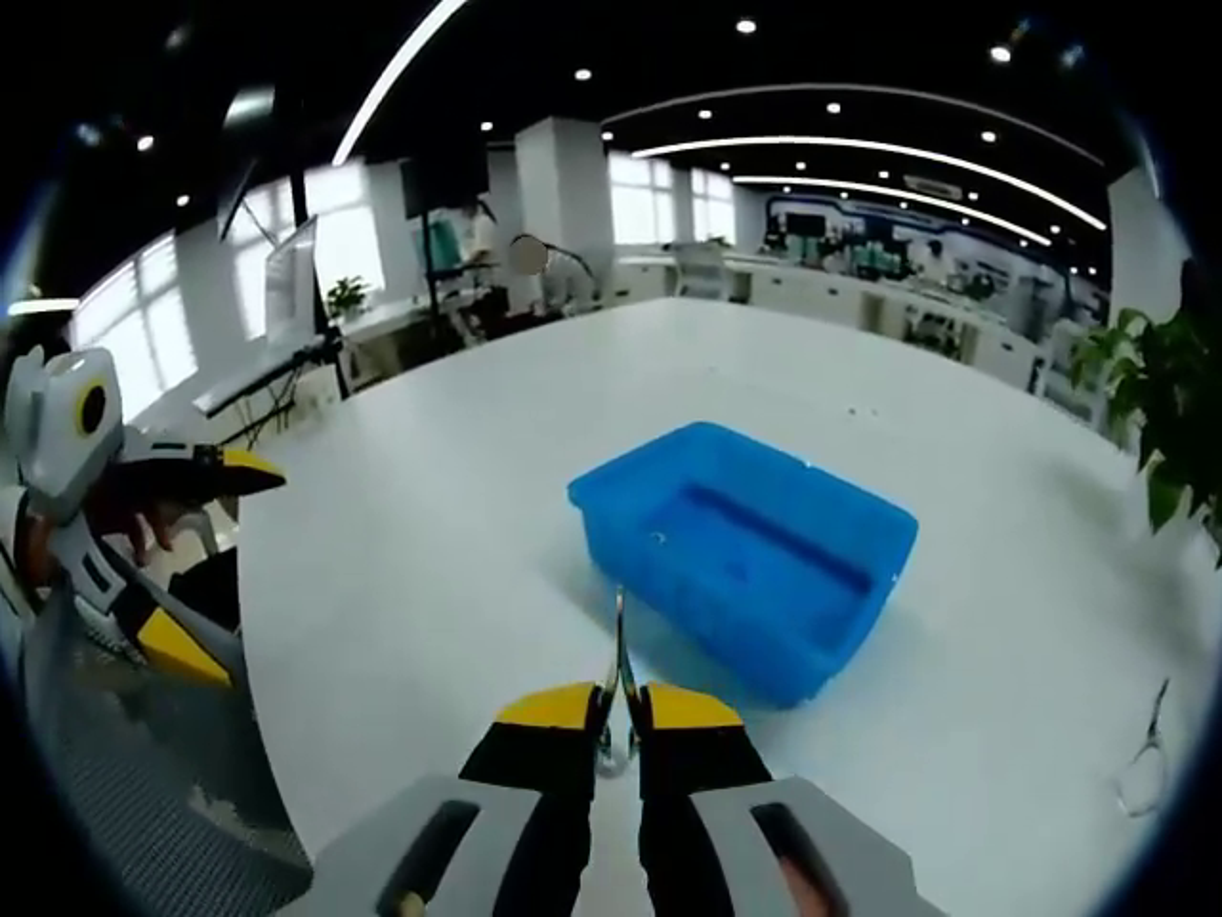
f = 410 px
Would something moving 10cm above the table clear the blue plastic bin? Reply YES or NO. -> YES
